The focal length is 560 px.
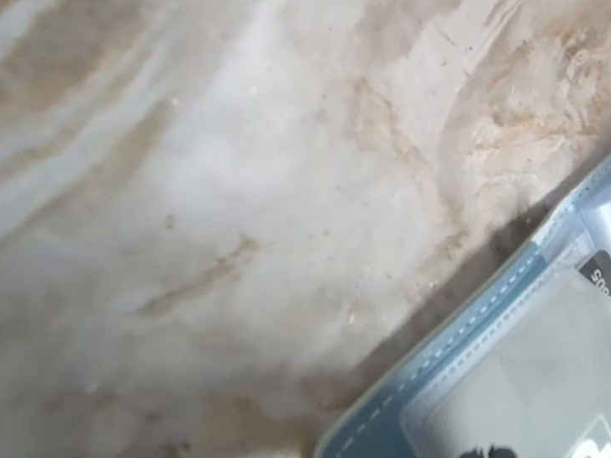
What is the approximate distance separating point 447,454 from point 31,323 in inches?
2.64

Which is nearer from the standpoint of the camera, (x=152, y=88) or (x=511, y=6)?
(x=152, y=88)

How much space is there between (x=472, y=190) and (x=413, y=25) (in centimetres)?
3.4

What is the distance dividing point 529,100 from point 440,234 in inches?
1.54

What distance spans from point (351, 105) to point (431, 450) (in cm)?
6.0

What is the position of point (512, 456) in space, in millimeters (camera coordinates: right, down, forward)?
(33, 34, 90)

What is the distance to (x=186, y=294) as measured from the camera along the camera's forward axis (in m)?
0.096

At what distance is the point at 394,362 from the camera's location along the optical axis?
109 mm

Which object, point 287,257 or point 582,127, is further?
point 582,127

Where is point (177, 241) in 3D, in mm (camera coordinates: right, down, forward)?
(-17, 1, 96)

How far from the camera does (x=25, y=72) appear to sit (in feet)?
0.295

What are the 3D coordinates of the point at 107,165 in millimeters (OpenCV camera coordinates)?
(-26, -9, 93)

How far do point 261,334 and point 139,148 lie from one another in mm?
33

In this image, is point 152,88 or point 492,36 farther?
point 492,36

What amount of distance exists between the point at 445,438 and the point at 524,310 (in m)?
0.027

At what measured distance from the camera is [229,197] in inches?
3.89

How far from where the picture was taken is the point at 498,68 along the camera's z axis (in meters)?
0.119

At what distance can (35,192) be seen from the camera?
0.296 feet

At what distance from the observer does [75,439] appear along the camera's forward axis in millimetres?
92

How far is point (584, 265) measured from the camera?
0.385 feet

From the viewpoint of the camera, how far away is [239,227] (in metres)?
0.099
